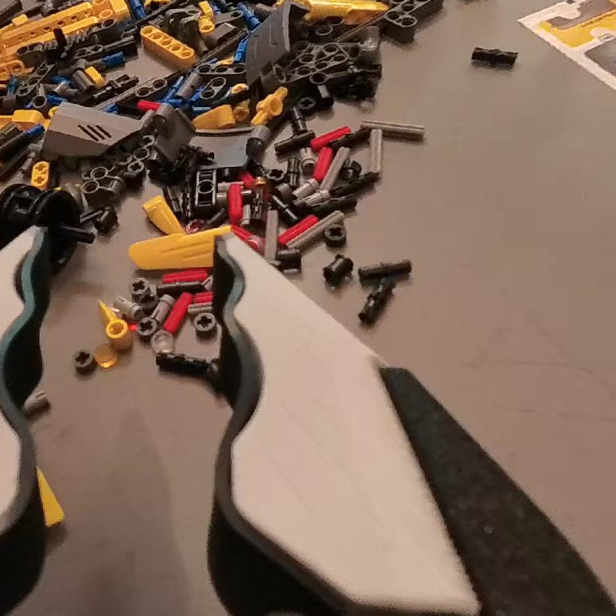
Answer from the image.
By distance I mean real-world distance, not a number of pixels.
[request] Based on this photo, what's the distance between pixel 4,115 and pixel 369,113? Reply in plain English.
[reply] It's about 166 millimetres.
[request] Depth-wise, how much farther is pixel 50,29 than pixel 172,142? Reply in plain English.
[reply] Approximately 59 millimetres.
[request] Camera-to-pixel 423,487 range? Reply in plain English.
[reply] Pixel 423,487 sits about 82 millimetres away.
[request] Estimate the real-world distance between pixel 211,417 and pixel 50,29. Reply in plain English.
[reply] I'd say 245 millimetres.
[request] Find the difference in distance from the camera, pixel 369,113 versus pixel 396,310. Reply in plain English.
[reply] Roughly 54 millimetres.
